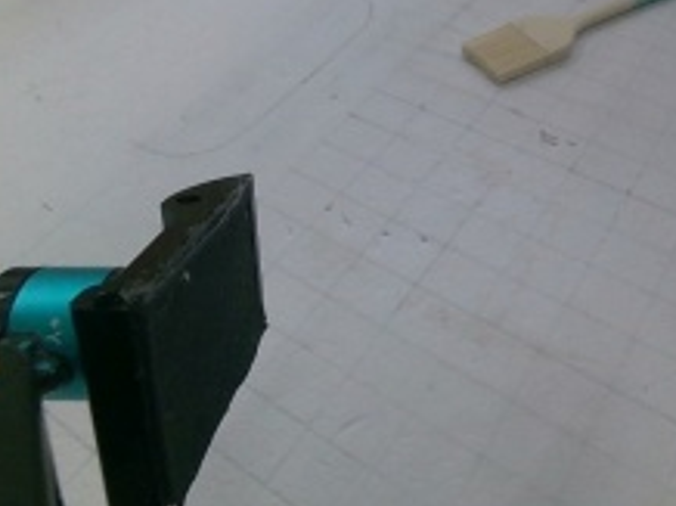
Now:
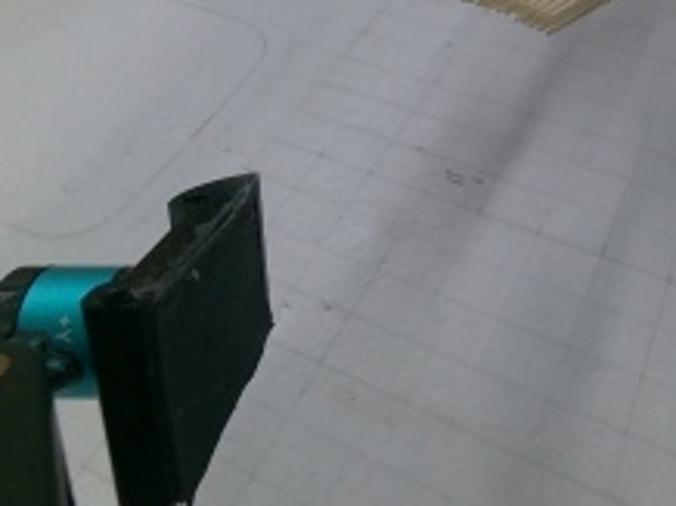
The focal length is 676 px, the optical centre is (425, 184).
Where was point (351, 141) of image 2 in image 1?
[451, 99]
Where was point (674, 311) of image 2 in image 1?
out of view
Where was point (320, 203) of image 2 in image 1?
[420, 149]
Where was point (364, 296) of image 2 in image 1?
[459, 232]
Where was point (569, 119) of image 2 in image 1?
[660, 98]
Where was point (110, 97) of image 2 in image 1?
[226, 44]
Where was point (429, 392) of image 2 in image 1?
[519, 320]
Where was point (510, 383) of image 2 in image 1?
[597, 320]
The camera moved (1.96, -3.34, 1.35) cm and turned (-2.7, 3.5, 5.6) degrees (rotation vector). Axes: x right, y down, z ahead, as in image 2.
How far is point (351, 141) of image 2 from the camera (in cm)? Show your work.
Match in image 1: (451, 99)
Lens distortion: small
Corrected for the turn = (451, 99) rotated by (2.7, -3.5, -5.6) degrees = (400, 66)
Shift in y = 66 - 141 = -75 px
Pixels from centre = 66 - 184 = -118 px
Depth = (focal length × move down - pixels from centre × move ahead) / shift = (676 × (-3.34) - (-118) × 1.35) / (-75) = (-2257.84 - (-159.3)) / (-75) = -2098.54 / (-75) = 28.0 cm
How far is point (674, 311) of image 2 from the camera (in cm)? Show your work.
Match in image 1: out of view, so can't triangulate
Depth ≈ 22.7 cm
